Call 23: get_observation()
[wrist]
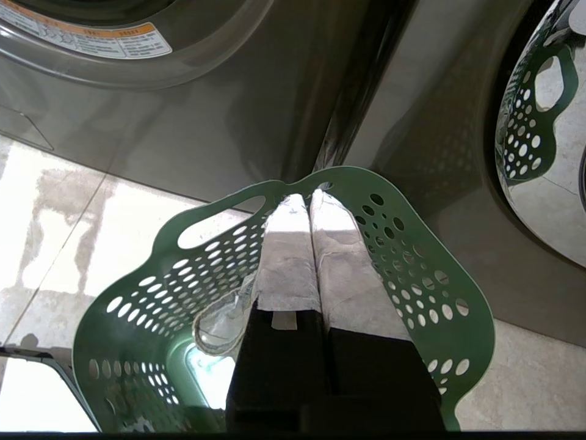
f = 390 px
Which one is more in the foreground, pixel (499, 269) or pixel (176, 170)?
Pixel (499, 269)
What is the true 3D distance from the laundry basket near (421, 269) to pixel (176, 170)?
40.9 centimetres
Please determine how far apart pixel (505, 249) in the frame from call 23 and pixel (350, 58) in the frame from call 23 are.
29.8 centimetres
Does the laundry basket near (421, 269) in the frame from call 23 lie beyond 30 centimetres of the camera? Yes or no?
Yes
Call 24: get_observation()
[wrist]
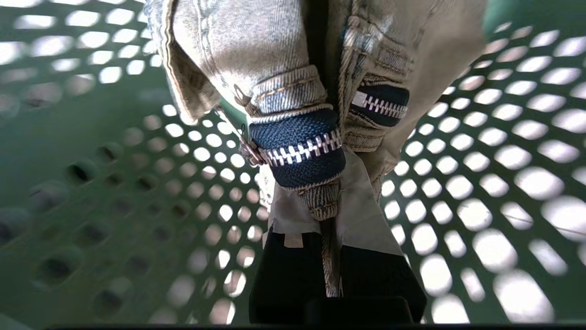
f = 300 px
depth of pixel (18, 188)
20.4 centimetres
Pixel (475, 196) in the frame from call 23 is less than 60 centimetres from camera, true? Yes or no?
Yes
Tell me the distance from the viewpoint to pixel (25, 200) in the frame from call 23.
69.8 centimetres
